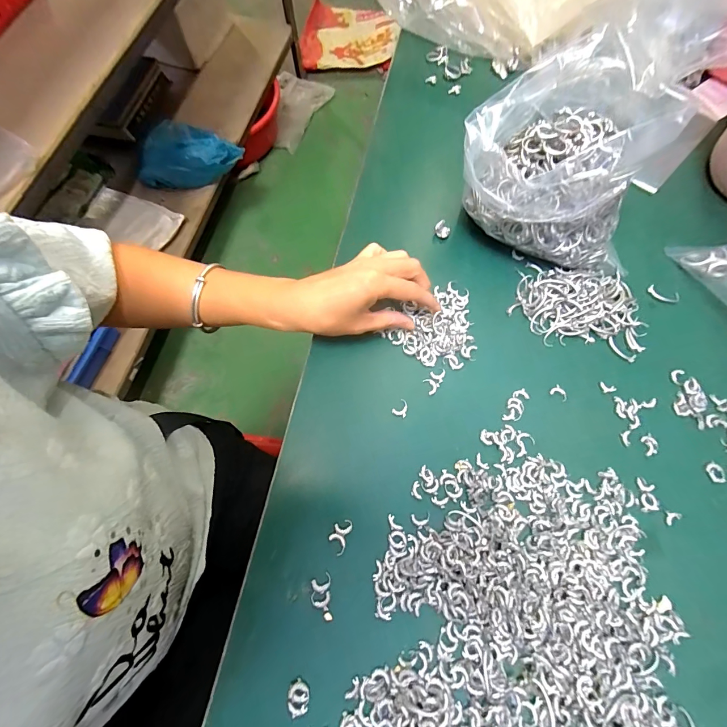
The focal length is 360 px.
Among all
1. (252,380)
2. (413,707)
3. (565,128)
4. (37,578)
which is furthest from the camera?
(252,380)

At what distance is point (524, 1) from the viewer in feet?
1.47

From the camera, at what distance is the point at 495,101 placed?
0.998ft

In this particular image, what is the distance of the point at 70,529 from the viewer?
179 mm

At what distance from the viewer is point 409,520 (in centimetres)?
29.1

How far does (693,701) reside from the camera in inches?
10.01

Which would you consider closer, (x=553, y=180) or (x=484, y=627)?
(x=484, y=627)

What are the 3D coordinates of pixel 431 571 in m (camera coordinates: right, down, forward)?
(0.052, 0.159, 0.274)

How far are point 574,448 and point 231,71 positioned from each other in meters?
1.51

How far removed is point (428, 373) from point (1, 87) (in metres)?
0.96

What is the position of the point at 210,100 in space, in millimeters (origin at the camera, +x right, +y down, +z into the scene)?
(-516, -888, 1209)

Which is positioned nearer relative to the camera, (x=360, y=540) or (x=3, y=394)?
(x=3, y=394)

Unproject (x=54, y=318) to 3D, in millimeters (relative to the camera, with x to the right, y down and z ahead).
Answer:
(-180, -26, 208)

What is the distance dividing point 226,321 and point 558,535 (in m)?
0.33

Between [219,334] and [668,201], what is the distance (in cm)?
105.8

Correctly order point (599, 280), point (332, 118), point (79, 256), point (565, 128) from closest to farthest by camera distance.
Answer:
point (79, 256), point (565, 128), point (599, 280), point (332, 118)

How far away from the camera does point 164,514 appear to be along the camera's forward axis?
0.941 feet

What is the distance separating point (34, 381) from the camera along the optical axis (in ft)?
0.78

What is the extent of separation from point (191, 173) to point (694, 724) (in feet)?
4.26

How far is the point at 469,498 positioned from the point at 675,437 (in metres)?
0.20

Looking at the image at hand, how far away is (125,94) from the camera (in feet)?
3.35

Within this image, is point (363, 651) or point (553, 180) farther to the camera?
point (553, 180)

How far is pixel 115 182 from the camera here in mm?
1120
